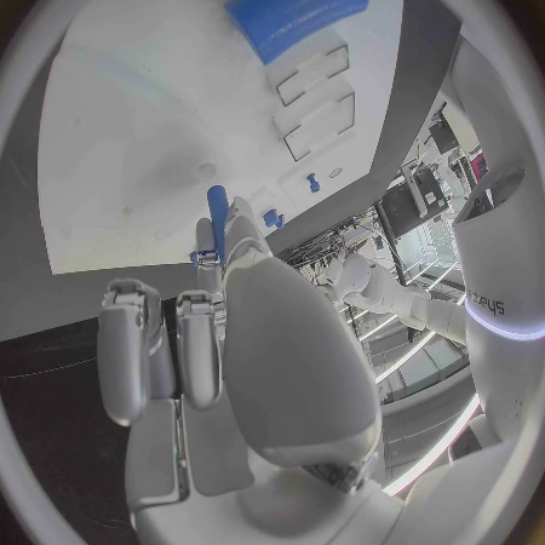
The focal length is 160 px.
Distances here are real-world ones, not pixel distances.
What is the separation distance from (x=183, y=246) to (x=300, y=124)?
8.70 inches

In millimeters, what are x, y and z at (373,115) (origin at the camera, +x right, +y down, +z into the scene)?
(121, -149, 139)

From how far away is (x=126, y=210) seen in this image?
0.359ft

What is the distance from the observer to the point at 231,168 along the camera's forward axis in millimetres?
146

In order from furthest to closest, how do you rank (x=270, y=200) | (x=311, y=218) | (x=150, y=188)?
(x=311, y=218) → (x=270, y=200) → (x=150, y=188)

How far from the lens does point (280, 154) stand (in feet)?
0.513

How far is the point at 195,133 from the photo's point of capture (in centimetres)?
9.4

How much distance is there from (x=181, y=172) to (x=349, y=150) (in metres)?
0.210

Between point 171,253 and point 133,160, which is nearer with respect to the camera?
point 133,160

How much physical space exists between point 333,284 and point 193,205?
0.337 metres

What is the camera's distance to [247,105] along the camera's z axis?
0.311 feet

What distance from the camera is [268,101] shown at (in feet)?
0.318

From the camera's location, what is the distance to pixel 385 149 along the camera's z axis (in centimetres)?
22.6

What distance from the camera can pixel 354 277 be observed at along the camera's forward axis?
0.372 metres

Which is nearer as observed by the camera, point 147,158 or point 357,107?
point 147,158

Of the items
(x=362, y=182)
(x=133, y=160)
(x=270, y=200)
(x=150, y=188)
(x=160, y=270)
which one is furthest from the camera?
(x=362, y=182)

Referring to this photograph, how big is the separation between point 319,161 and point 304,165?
2.2cm

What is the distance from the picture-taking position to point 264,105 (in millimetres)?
100

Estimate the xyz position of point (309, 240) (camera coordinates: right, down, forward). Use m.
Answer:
(0.175, -0.122, 0.761)

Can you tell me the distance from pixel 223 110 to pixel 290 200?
18.5 centimetres

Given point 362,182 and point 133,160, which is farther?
point 362,182

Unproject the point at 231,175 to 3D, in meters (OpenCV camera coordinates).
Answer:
(-0.041, -0.081, 0.155)

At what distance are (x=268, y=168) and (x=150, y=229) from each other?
14.7cm
